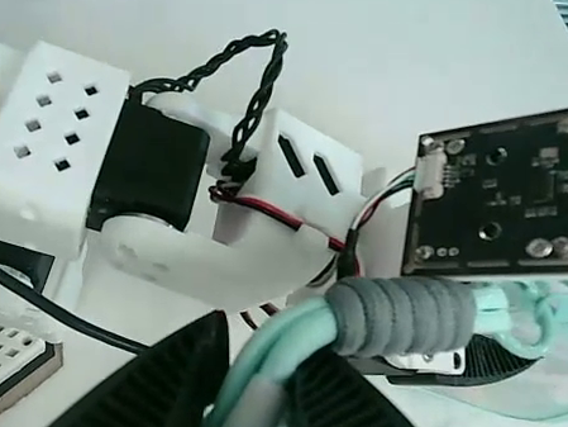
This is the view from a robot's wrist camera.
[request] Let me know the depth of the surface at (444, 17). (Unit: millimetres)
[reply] 557 mm
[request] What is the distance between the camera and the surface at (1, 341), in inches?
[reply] 12.2 in
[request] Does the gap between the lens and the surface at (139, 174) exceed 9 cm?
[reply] yes
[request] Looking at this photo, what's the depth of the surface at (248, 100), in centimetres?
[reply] 44.3 cm
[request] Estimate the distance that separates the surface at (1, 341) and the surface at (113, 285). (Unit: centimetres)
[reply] 7.2 cm
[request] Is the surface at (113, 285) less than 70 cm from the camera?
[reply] yes
